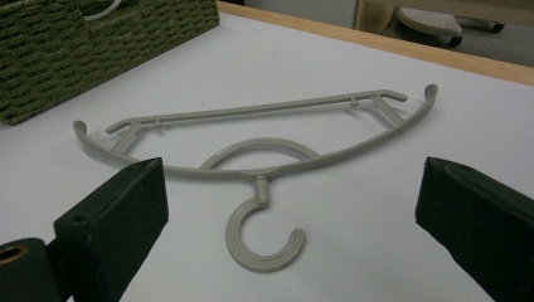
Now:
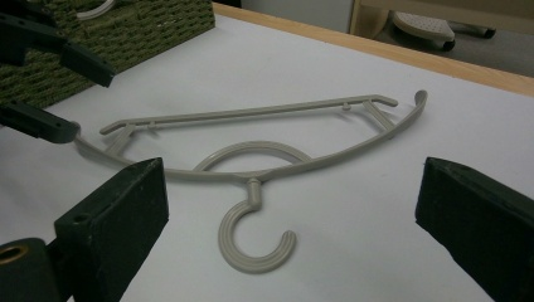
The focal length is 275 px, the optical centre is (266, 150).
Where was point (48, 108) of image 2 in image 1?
[54, 108]
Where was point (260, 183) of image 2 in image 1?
[267, 180]
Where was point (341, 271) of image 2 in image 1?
[353, 269]
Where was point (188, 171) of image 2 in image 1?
[194, 169]
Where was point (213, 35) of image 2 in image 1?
[218, 33]
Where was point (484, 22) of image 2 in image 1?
[492, 16]
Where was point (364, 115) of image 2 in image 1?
[373, 110]
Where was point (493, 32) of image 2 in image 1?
[501, 26]
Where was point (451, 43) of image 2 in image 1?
[458, 38]
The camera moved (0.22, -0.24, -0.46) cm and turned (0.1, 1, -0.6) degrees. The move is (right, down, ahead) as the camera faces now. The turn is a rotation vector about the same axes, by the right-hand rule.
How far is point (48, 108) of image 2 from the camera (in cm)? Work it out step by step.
In image 1: (54, 108)
Lens distortion: small
Corrected for the turn = (54, 108) rotated by (-0.1, -1, 0.6) degrees = (47, 106)
Disparity in y = 106 − 108 = -2 px, too small to triangulate
Depth ≈ 37.1 cm
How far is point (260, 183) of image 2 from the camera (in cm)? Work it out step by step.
In image 1: (267, 180)
Lens distortion: small
Corrected for the turn = (267, 180) rotated by (-0.1, -1, 0.6) degrees = (262, 180)
Disparity in y = 180 − 183 = -3 px, too small to triangulate
Depth ≈ 25.7 cm
